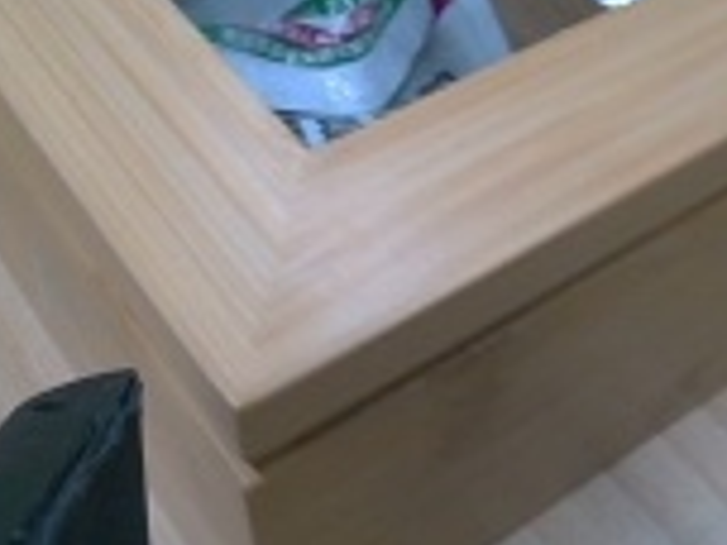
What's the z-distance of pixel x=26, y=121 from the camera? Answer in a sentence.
The range from the camera to pixel x=26, y=121 is 119 millimetres.
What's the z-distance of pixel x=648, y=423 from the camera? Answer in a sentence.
The range from the camera to pixel x=648, y=423 is 185 millimetres.
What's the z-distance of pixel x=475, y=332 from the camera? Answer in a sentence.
The range from the camera to pixel x=475, y=332 is 113 millimetres.
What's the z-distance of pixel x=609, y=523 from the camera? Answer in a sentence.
The range from the camera to pixel x=609, y=523 is 184 millimetres.
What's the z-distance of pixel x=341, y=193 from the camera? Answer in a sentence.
The range from the camera to pixel x=341, y=193 is 111 millimetres.
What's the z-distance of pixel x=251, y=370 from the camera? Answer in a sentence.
The range from the camera to pixel x=251, y=370 is 98 millimetres.
